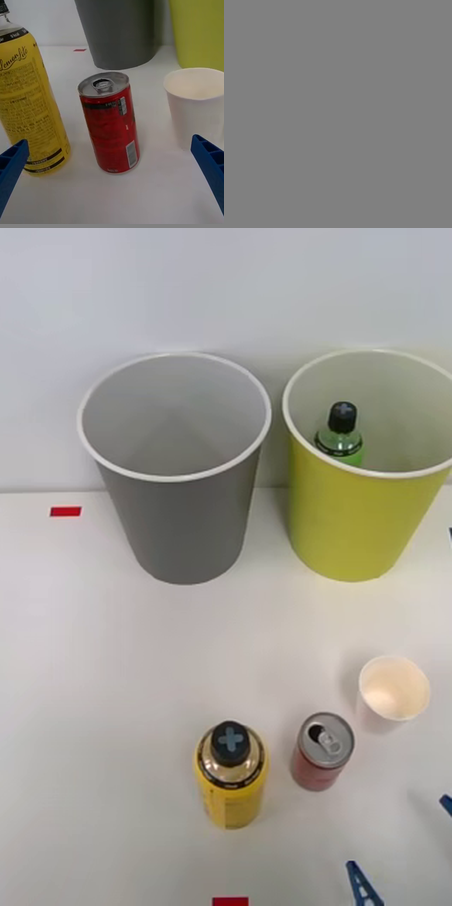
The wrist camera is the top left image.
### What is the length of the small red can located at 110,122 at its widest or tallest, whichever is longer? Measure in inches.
4.3

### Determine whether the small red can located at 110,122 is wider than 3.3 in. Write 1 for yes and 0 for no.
0

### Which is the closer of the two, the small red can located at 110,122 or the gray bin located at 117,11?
small red can

